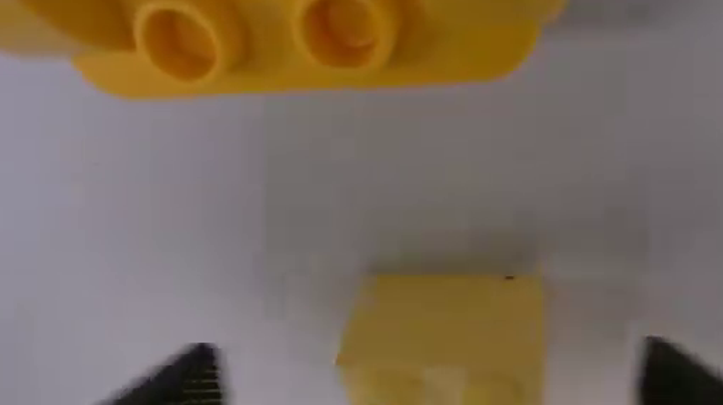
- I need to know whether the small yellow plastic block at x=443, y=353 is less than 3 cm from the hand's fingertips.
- Yes
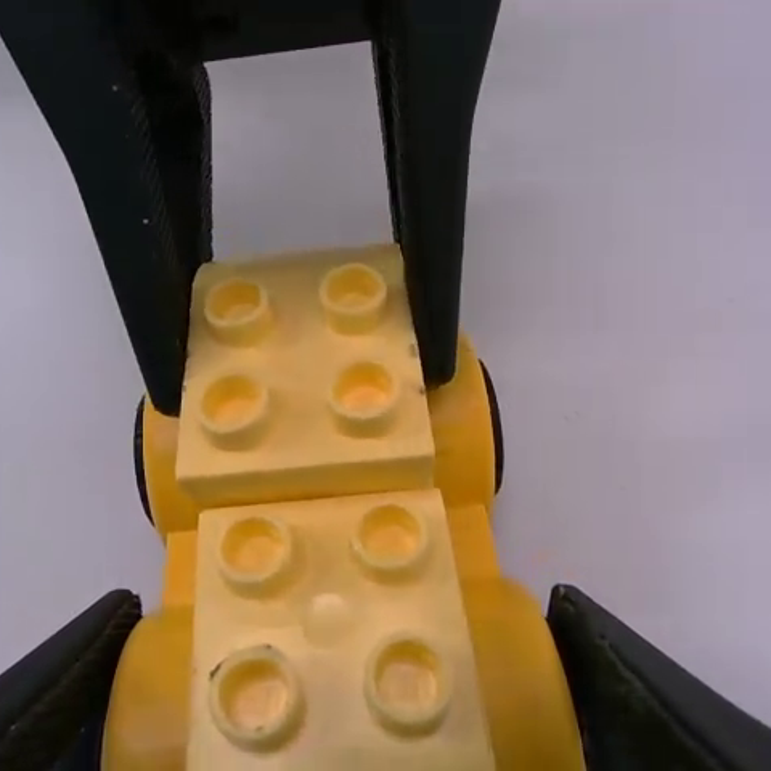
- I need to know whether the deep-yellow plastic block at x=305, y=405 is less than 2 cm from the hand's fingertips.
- No
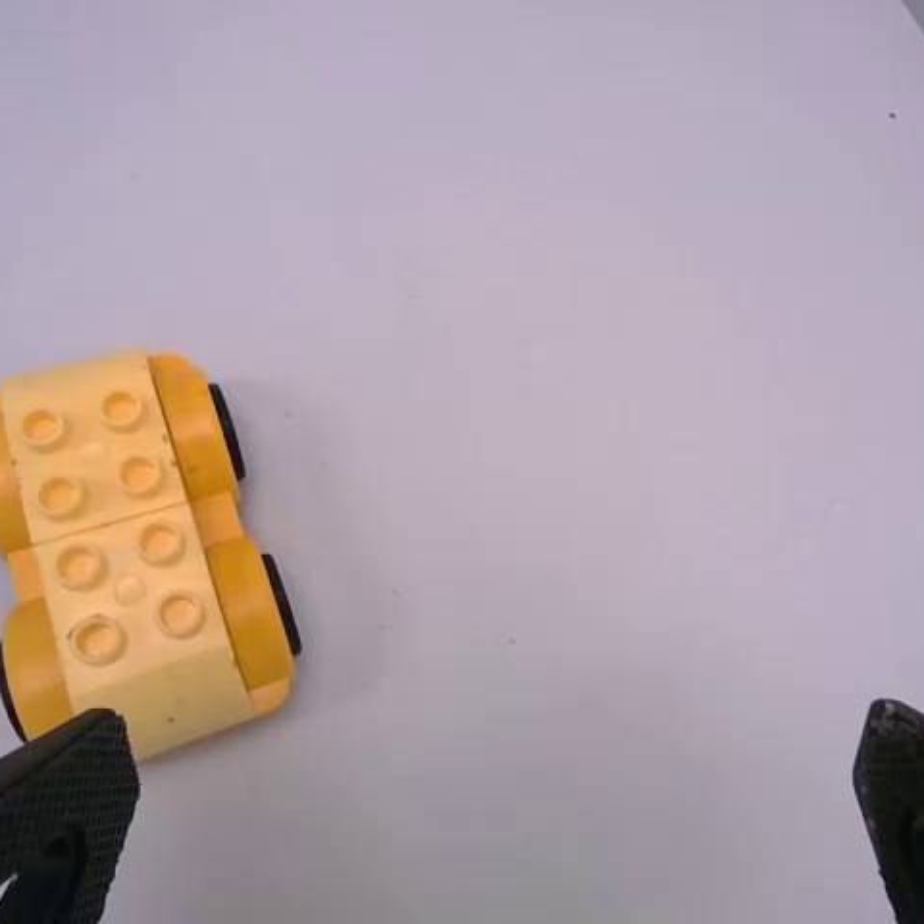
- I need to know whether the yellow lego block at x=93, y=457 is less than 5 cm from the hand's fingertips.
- No
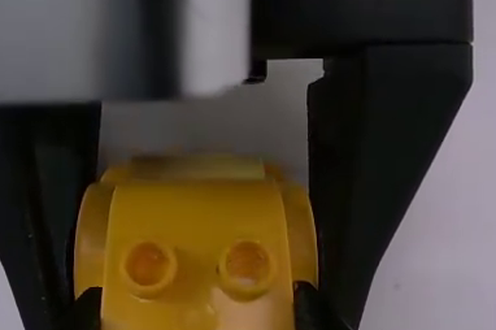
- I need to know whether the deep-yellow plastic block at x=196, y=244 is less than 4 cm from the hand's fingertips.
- Yes
